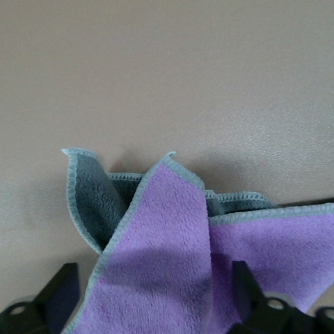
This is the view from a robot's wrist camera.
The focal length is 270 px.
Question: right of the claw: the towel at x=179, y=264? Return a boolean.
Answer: true

